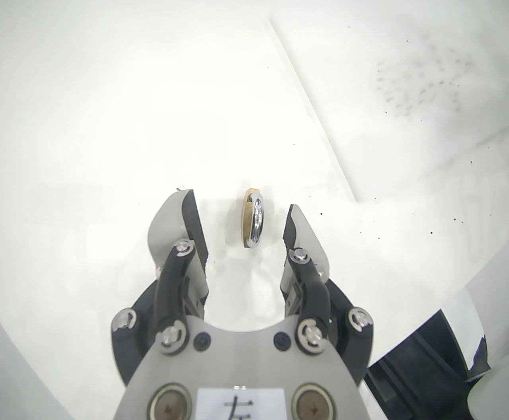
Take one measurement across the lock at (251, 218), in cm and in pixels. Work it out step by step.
Actual size ≈ 1.7 cm
Opposite edges: (241, 218), (263, 218)
Size in the image = 263 - 241 = 22 px
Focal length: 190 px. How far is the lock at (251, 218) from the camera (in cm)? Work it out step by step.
Depth = focal length · actual size / size in the image = 190 · 1.7 / 22 = 14.7 cm
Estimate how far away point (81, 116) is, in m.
0.16
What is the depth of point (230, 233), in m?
0.18
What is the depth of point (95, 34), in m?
0.16
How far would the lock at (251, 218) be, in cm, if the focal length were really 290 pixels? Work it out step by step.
Depth = focal length · actual size / size in the image = 290 · 1.7 / 22 = 22.4 cm
